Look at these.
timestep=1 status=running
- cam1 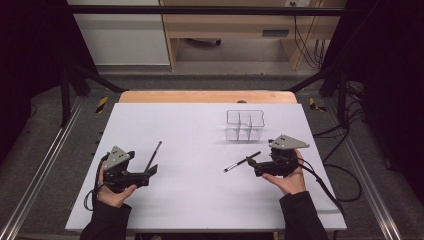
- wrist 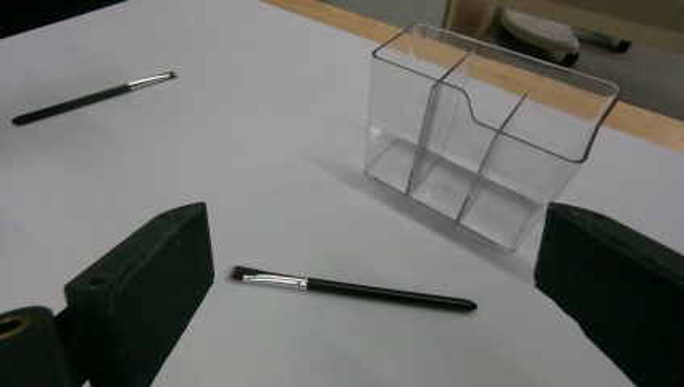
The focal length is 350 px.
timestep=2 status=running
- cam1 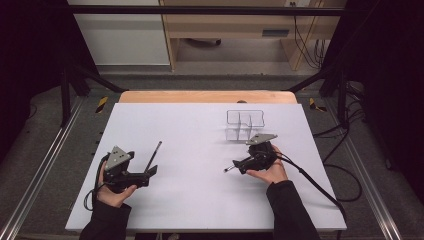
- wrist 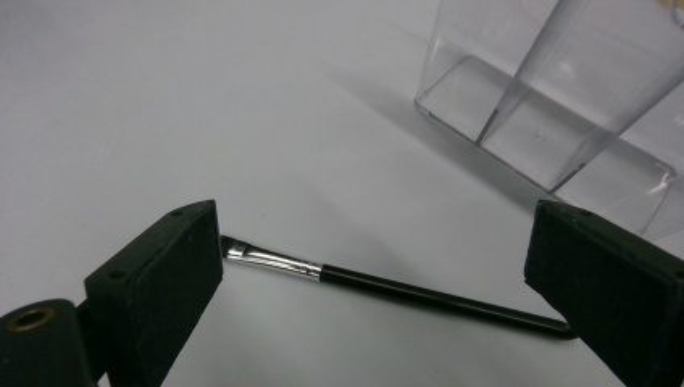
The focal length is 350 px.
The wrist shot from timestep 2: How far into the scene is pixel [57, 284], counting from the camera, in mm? 144
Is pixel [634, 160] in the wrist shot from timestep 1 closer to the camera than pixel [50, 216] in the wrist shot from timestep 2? no
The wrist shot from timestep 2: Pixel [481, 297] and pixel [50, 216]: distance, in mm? 194
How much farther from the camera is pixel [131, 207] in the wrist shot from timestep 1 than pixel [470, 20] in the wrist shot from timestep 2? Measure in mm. 71
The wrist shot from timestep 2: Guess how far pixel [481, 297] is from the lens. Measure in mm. 144
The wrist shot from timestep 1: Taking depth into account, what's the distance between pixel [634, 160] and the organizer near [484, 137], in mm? 202
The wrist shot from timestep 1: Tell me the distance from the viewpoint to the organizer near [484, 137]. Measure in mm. 192
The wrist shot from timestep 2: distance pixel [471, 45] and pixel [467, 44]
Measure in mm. 4
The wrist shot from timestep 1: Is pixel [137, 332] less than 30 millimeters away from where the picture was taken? no
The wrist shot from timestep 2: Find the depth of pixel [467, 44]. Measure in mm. 202
